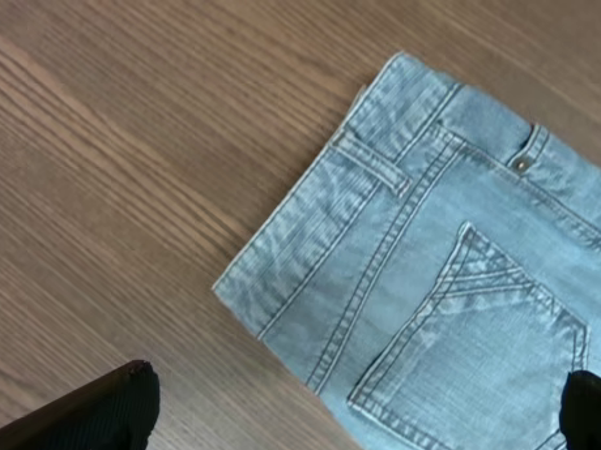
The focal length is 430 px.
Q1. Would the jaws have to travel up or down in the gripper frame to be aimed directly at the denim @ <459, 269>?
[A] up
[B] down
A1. [B] down

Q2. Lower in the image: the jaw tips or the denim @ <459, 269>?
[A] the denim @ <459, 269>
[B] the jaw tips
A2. [B] the jaw tips

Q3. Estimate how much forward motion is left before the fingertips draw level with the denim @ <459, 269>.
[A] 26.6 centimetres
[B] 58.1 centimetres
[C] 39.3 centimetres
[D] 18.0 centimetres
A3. [D] 18.0 centimetres

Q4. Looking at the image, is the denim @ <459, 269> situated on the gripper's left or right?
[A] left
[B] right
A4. [B] right

